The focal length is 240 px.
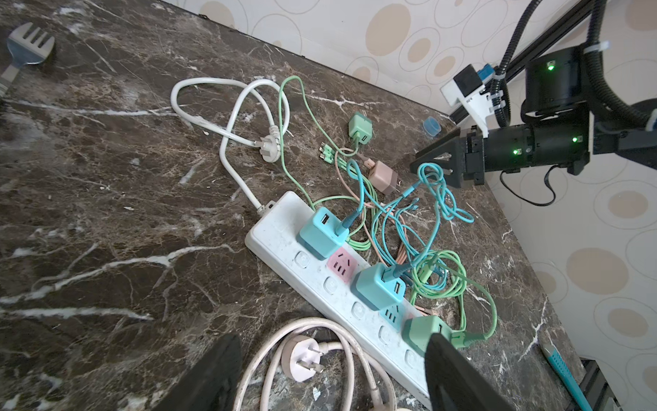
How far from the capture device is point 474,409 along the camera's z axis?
0.062m

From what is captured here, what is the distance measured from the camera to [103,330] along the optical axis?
18.6cm

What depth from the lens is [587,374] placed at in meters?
0.530

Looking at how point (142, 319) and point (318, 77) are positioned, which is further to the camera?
point (318, 77)

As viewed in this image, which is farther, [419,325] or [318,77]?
[318,77]

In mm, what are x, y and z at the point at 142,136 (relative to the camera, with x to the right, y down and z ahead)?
(-200, -70, 266)

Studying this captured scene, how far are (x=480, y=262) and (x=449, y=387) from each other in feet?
1.678

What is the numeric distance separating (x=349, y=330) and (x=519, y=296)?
48.0cm

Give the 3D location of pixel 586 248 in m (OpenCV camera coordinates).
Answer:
(0.640, 0.099, 0.586)

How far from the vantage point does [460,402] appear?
69 mm

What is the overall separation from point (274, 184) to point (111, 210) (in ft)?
0.539

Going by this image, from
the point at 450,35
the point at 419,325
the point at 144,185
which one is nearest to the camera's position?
the point at 144,185

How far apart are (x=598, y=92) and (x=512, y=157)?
96 mm

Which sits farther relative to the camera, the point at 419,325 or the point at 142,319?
the point at 419,325

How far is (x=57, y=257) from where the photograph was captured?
0.191 meters

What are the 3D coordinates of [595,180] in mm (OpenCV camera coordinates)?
(648, -56, 577)

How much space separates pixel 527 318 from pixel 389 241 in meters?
0.376

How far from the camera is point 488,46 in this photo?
0.641 m

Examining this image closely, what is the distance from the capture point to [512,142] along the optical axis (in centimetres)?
32.0

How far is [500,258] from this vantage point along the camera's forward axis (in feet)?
1.812

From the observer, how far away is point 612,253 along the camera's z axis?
552 millimetres

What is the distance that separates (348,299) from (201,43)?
402mm

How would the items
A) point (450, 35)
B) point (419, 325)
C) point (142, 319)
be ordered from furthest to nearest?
1. point (450, 35)
2. point (419, 325)
3. point (142, 319)
